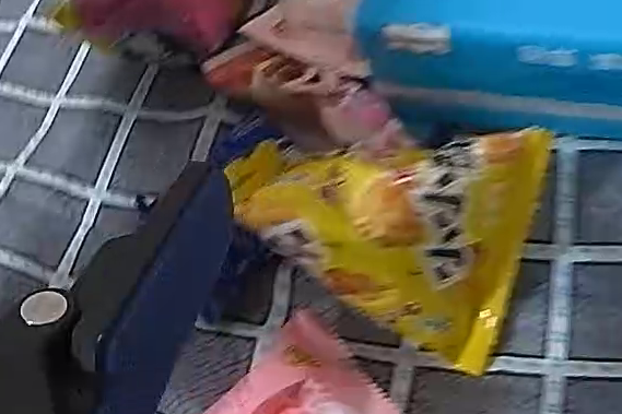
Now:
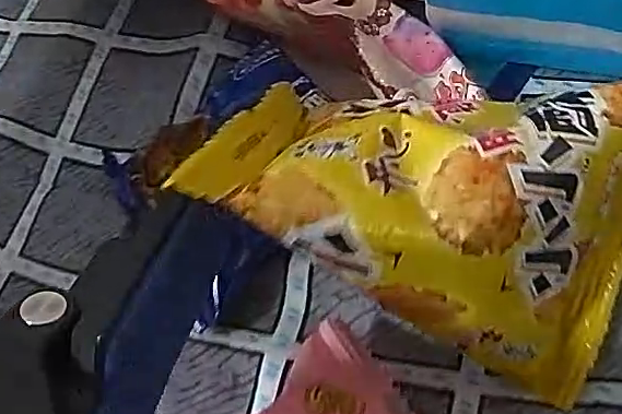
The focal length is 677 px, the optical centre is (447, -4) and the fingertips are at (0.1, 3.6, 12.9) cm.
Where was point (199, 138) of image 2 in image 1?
[207, 181]
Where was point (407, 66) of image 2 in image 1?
[360, 126]
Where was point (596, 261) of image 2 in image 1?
[490, 263]
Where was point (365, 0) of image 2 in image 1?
[329, 79]
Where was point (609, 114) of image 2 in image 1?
[487, 155]
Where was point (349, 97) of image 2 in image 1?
[316, 149]
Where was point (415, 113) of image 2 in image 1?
[356, 157]
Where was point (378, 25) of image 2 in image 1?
[339, 97]
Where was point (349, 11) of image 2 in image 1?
[317, 87]
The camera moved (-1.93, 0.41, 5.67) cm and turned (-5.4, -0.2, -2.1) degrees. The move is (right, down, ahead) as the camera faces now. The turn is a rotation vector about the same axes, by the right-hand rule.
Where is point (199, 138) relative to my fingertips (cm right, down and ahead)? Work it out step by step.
Same point in image 1: (207, 181)
Lens distortion: too large to triangulate
Depth ≈ 15.7 cm
Right of the camera ≈ -6.2 cm
Down from the camera ≈ 3.5 cm
From the fingertips = (right, down, depth) − fingertips = (-6.2, 3.5, 15.7) − (0.1, 3.6, 12.9) = (-6.3, -0.1, 2.8) cm
Between the fingers? no
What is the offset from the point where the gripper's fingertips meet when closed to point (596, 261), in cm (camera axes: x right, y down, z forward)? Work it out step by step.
Same point in image 1: (490, 263)
Lens distortion: too large to triangulate
Depth ≈ 11.5 cm
Right of the camera ≈ 2.7 cm
Down from the camera ≈ 4.9 cm
From the fingertips = (right, down, depth) − fingertips = (2.7, 4.9, 11.5) − (0.1, 3.6, 12.9) = (2.6, 1.3, -1.4) cm
Between the fingers? maybe
